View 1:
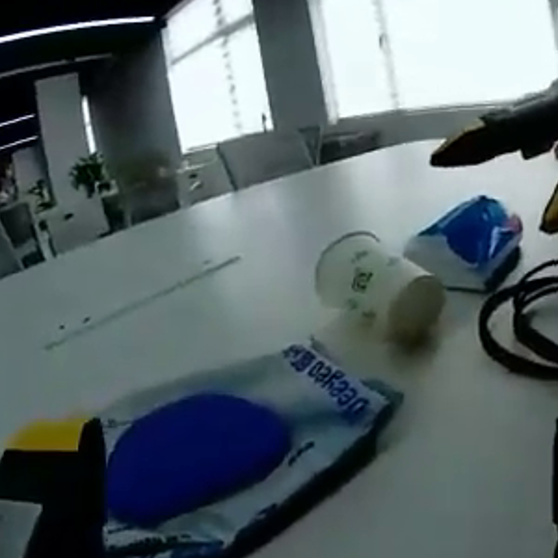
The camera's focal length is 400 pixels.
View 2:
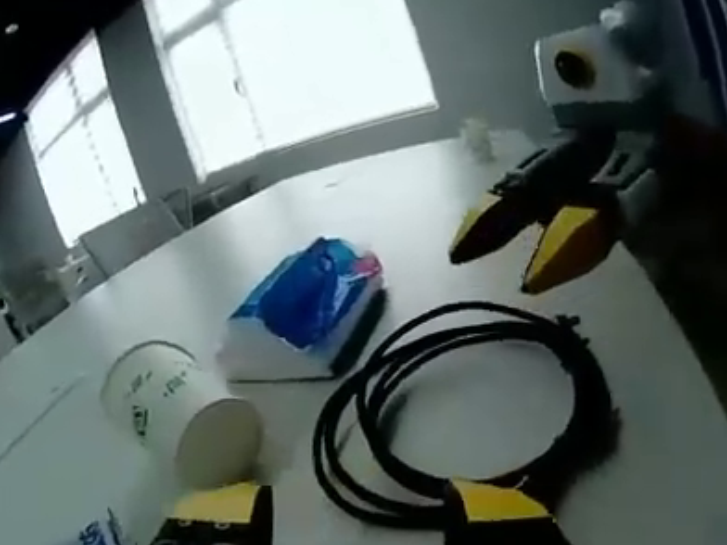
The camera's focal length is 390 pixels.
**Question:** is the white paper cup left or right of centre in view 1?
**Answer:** Right.

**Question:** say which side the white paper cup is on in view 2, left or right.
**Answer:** Left.

